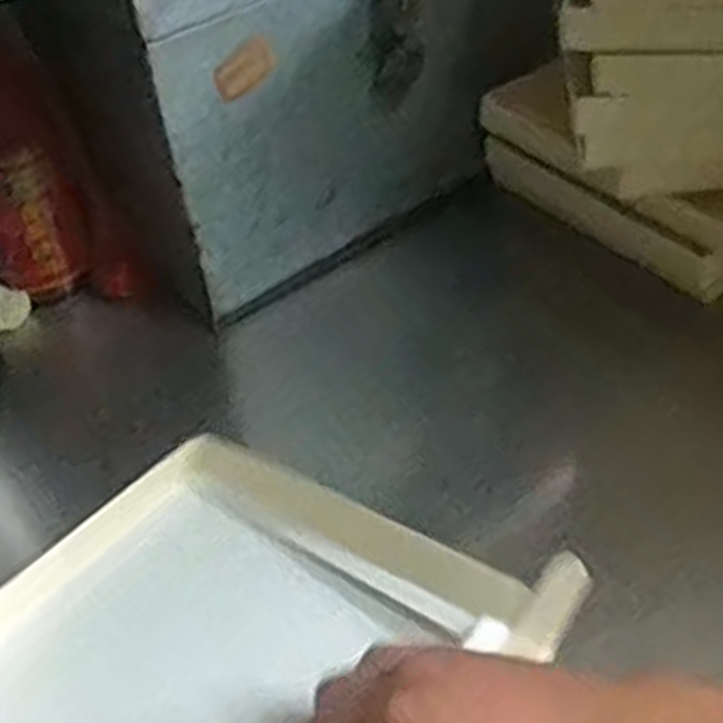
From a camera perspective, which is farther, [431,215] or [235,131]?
[431,215]

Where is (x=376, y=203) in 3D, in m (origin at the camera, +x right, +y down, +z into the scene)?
(0.011, -0.115, 0.776)

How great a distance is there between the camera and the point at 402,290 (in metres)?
0.851

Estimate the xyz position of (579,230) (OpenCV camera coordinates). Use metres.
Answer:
(0.162, -0.098, 0.791)

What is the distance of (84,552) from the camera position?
1.998ft

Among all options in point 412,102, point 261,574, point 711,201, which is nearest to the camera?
point 261,574

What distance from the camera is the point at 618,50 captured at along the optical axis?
59.7 cm

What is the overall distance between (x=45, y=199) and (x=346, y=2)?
0.818 ft

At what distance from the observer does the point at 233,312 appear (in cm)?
74.8

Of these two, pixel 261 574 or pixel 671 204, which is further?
pixel 671 204

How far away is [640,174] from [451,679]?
0.350 m

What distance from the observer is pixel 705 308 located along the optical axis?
0.708m

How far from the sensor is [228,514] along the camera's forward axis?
24.09 inches

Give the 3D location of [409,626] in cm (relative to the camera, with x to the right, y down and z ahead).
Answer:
(2.4, 13.0, 54.3)

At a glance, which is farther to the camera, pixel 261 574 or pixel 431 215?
pixel 431 215

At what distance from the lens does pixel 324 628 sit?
55.5 cm

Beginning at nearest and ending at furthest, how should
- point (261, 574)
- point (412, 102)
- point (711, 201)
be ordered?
1. point (261, 574)
2. point (711, 201)
3. point (412, 102)

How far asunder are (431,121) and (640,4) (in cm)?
21.7

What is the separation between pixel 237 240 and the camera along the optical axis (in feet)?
2.354

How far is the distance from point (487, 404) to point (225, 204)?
274mm

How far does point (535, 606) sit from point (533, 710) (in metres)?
0.105

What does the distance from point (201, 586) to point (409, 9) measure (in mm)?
391

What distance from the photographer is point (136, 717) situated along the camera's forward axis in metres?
0.541
